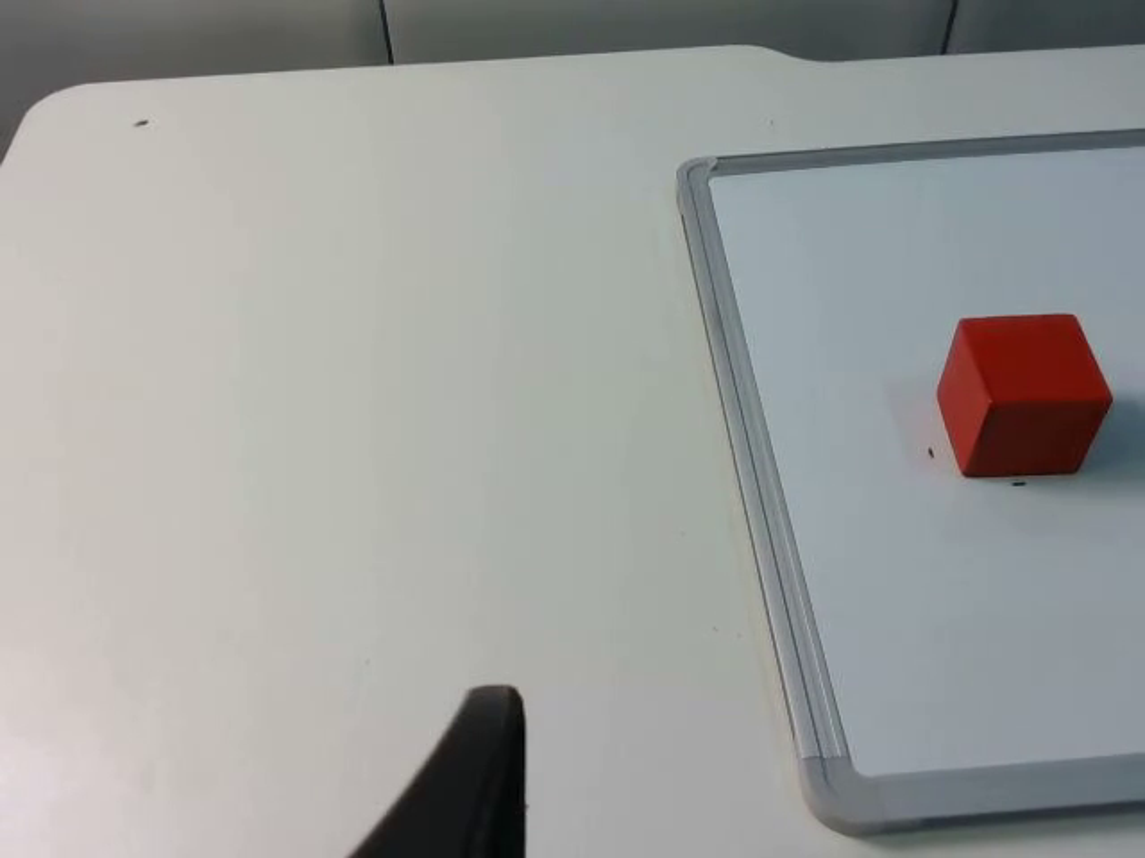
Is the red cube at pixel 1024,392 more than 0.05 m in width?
Yes
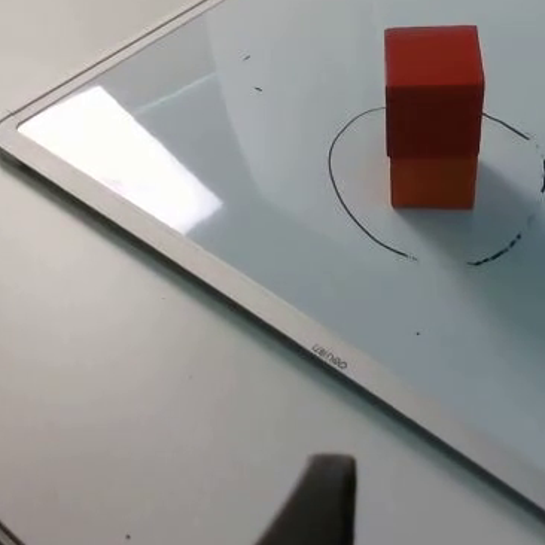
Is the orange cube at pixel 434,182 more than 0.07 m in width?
No
